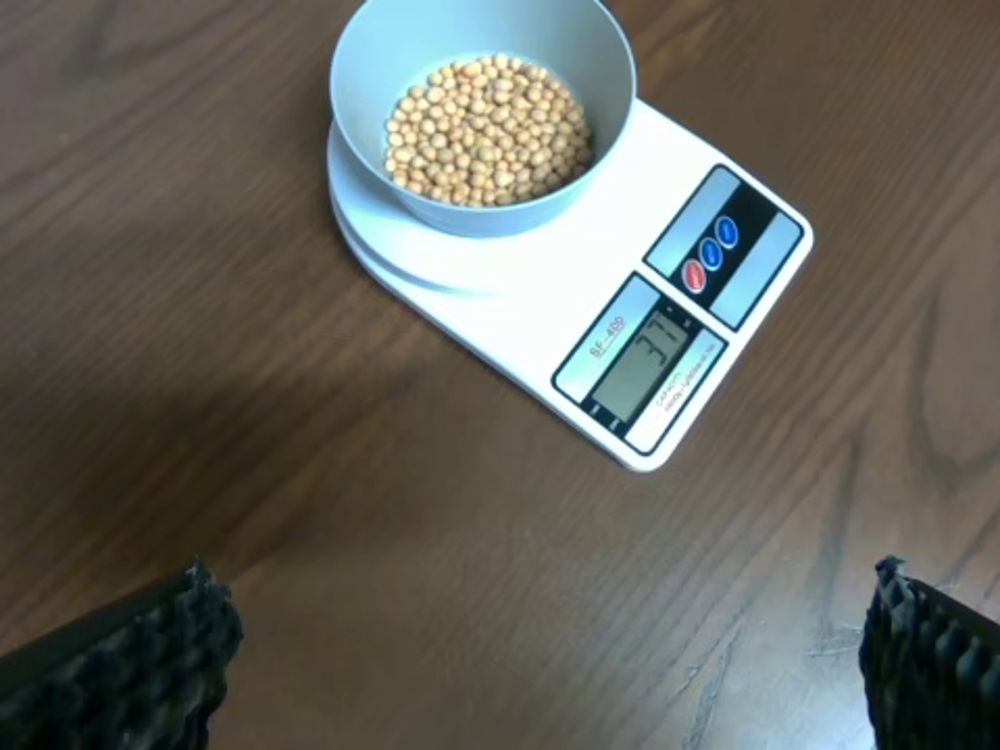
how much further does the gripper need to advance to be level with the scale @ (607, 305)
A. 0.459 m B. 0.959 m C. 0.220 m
C.
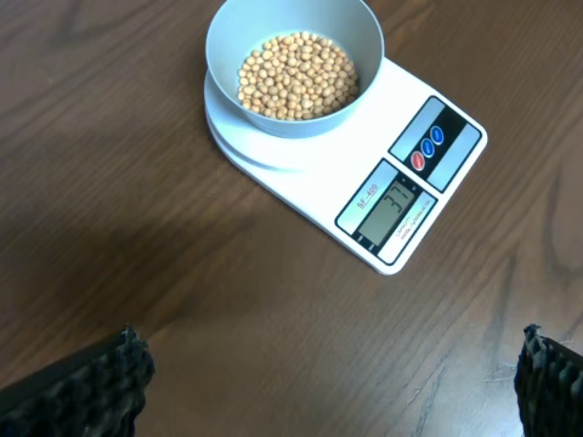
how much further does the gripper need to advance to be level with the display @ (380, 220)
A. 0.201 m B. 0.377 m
A.
